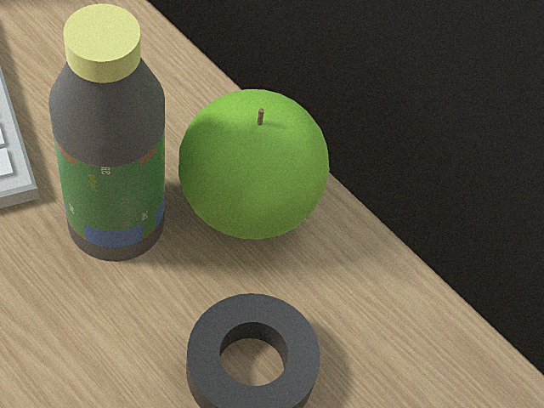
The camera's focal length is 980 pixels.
In this image, the depth of the bottle seen at (109, 136) is roughly 16 inches.
Along the camera's viewing axis, the spot at pixel (67, 8) is 23 inches out.
A string stretched from the spot at pixel (318, 181) to the spot at pixel (223, 127) would measure 2 inches.
Comparing how far the spot at pixel (351, 174) and the spot at pixel (223, 127) are from the camera, the farther is the spot at pixel (351, 174).
From where the picture was taken, the spot at pixel (247, 127) is about 18 inches away.
From the camera's viewpoint, the farther of the spot at pixel (318, 181) and the spot at pixel (133, 123) is the spot at pixel (318, 181).
